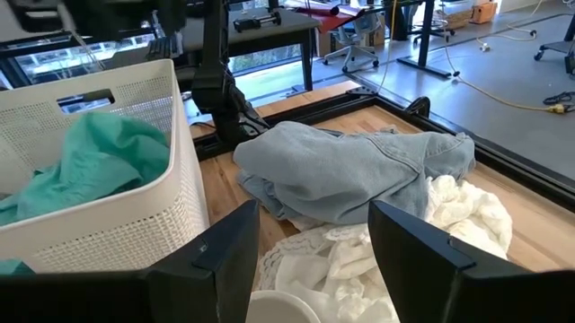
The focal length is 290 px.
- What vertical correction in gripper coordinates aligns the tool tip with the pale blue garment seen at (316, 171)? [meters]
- Down: 0.071 m.
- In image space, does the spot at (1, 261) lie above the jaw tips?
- No.
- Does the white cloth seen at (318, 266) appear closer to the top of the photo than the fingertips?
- No.
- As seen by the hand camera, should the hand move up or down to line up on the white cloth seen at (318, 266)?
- Down.
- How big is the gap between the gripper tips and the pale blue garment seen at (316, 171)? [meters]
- Approximately 0.222 m.
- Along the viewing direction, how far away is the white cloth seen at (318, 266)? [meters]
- Approximately 0.323 m.
